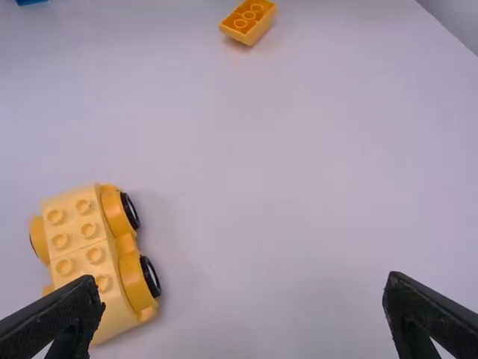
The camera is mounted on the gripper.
Give the straight-line distance between the studded yellow block located at (73, 239) and the tool tip. 4.7 inches
If the end effector travels 8.4 inches straight along where it's pointed, does it stop short of the small orange-yellow block located at (249, 22)? (Y/N) Y
Would the jaws have to travel up or down in the wrist-cam image to be aimed directly at the small orange-yellow block located at (249, 22)? up
Give the lateral move that would center the gripper on the small orange-yellow block located at (249, 22). 0.3 inches right
